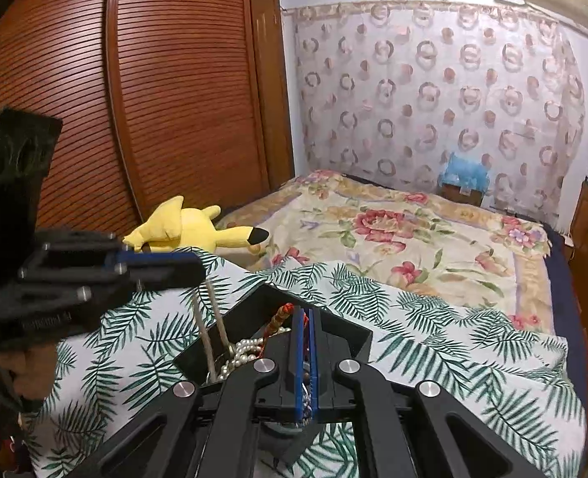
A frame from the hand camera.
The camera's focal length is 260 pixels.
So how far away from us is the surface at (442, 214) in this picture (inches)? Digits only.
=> 40.4
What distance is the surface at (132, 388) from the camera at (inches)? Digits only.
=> 8.6
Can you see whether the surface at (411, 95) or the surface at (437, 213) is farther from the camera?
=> surface at (411, 95)
